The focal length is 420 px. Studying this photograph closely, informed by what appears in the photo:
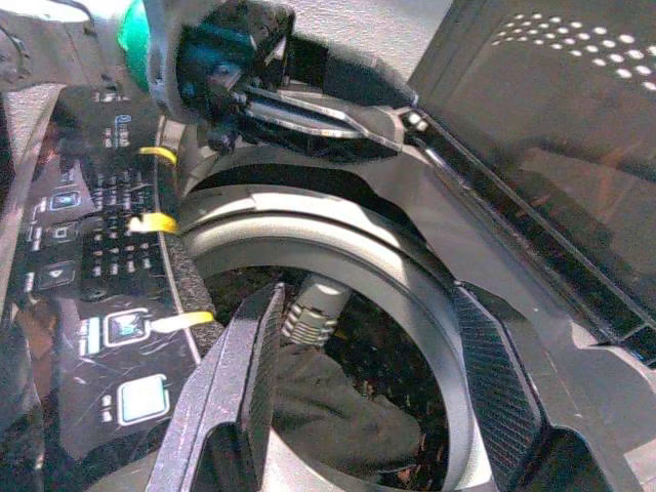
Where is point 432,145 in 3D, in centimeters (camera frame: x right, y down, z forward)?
(12.2, -11.4, 49.2)

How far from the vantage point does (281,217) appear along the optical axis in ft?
1.76

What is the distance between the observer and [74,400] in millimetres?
148

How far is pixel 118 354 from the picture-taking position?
0.547 feet

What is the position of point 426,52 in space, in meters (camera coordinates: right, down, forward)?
(0.119, -0.229, 0.502)

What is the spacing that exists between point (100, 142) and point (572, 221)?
381mm

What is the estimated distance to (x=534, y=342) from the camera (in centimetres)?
8.0

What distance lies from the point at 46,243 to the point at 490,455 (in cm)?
22.2

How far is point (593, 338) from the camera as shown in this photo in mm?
309

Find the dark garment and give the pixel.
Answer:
(338, 411)

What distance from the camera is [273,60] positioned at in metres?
0.18

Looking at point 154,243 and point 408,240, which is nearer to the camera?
point 154,243

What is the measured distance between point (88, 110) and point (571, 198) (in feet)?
1.32

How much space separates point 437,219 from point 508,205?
9.0cm

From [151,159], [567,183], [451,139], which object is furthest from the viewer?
[451,139]

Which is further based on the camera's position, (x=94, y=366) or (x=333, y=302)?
(x=333, y=302)

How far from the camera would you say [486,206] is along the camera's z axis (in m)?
0.42

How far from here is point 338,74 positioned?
0.666 ft
